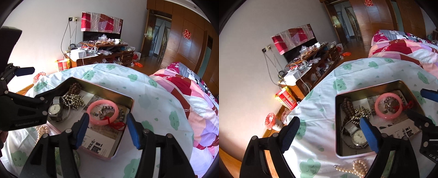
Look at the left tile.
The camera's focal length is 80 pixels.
**Question:** How far apart, point to point, are the cluttered wooden cabinet seen at (102, 54) and the metal tin seen at (104, 89)?
**Answer:** 4.0 ft.

**Question:** Compute the depth of the wristwatch seen at (54, 109) in camera coordinates.
**Answer:** 0.5 ft.

**Question:** Which of the cluttered wooden cabinet seen at (102, 54) and the metal tin seen at (104, 89) is at the front, depth-wise?
**Answer:** The metal tin.

**Question:** Depth check: is the surface at (127, 140) in front of the surface at (115, 52) from the camera's point of view? (Y/N)
**Answer:** Y.

